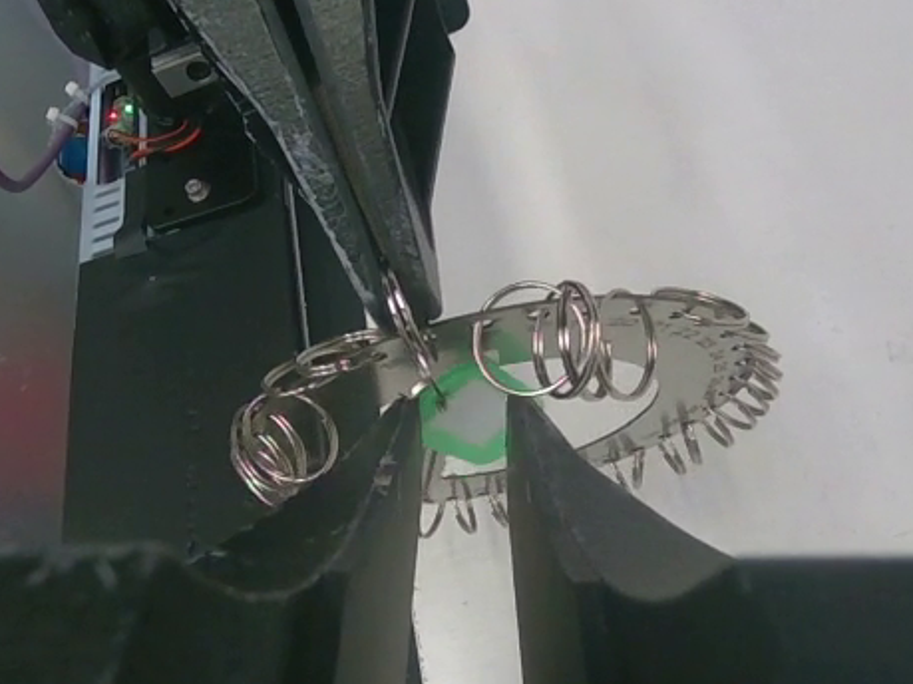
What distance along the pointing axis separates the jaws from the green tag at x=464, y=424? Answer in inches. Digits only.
0.3
